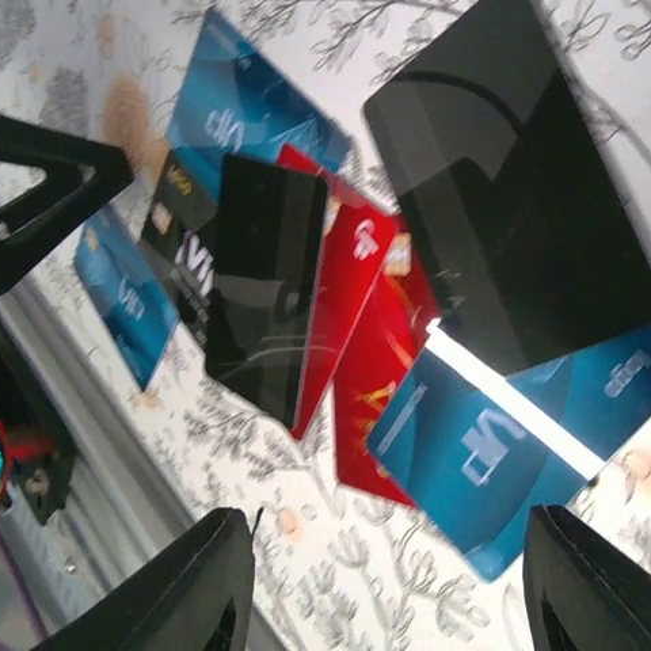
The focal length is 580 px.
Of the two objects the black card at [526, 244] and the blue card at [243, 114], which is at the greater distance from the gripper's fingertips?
the blue card
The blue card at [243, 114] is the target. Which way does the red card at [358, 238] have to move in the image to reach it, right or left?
left
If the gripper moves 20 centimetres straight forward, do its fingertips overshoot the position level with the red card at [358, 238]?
yes
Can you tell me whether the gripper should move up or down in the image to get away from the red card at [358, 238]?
down
